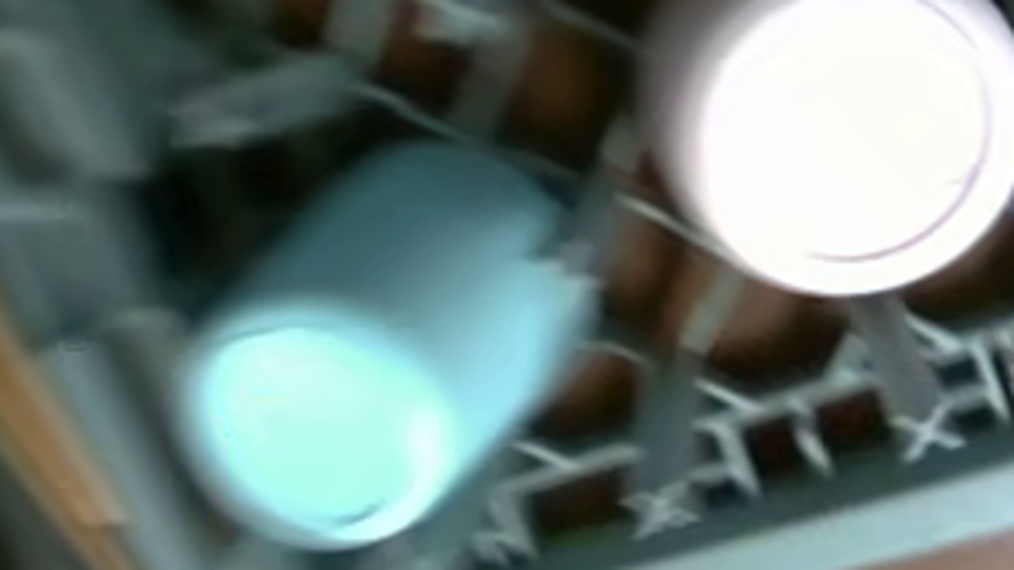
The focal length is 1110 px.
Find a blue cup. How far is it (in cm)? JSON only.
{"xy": [384, 343], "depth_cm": 21.0}
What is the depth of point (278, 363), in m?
0.216
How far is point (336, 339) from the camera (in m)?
0.211
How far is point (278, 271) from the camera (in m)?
0.230
